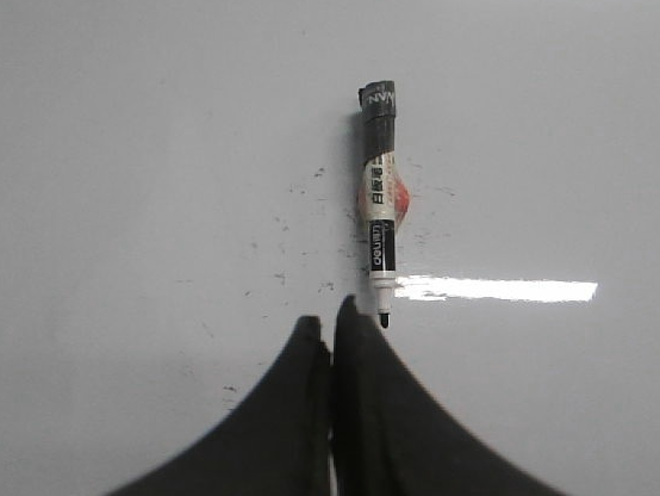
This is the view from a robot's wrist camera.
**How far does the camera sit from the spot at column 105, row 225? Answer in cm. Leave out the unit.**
35.0

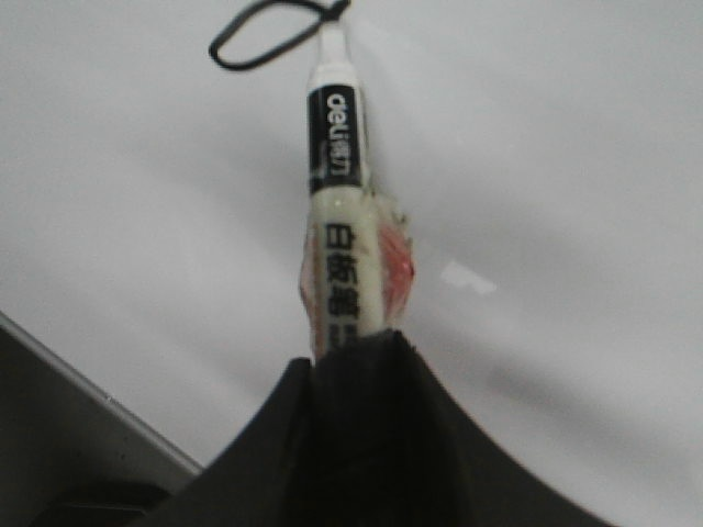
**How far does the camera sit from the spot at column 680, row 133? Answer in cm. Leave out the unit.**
14.0

